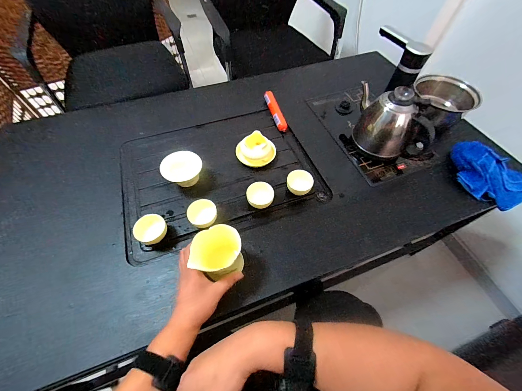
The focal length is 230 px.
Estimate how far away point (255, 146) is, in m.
0.567
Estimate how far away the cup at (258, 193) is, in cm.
51.7
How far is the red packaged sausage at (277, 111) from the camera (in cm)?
69.6
